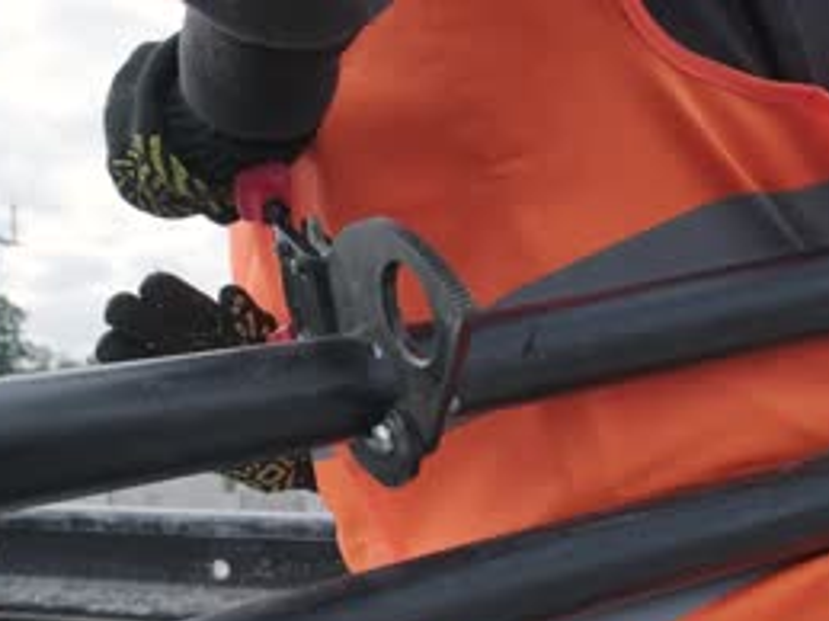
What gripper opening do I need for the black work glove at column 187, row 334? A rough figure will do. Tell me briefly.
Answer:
My estimate is 105 mm.
